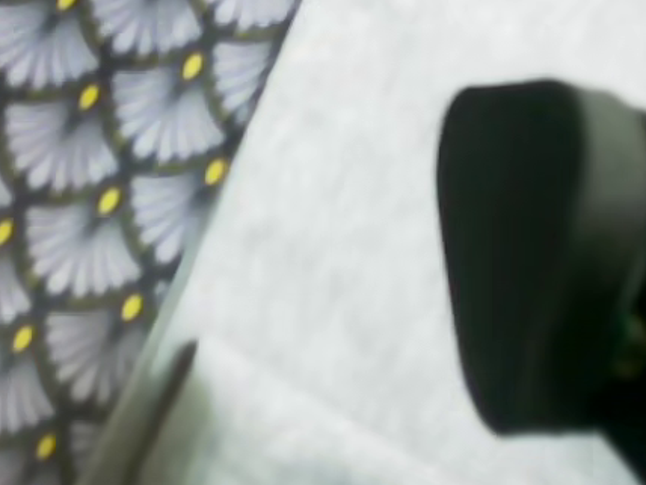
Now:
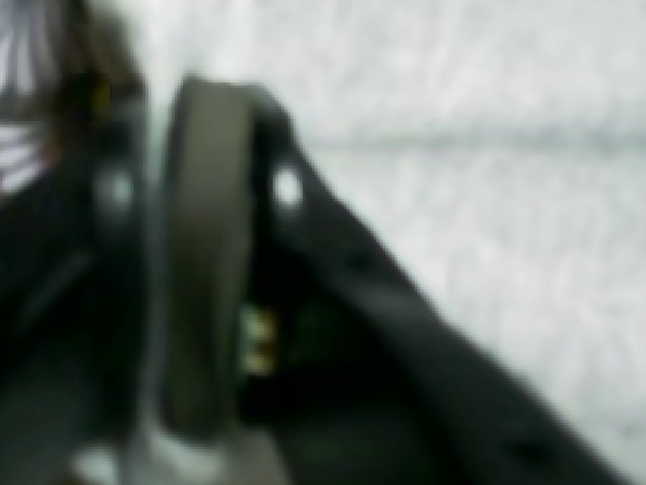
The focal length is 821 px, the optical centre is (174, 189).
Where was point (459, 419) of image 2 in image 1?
on the gripper
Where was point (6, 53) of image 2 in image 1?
out of view
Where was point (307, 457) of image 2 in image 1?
on the gripper
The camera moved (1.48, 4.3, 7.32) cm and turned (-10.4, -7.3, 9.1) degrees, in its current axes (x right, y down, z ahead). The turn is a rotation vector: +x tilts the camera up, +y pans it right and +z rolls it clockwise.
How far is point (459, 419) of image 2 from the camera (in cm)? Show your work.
Same point in image 1: it moves with the camera, so can't triangulate
Depth ≈ 6.6 cm
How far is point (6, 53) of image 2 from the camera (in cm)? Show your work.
Same point in image 1: out of view, so can't triangulate
Depth ≈ 14.2 cm
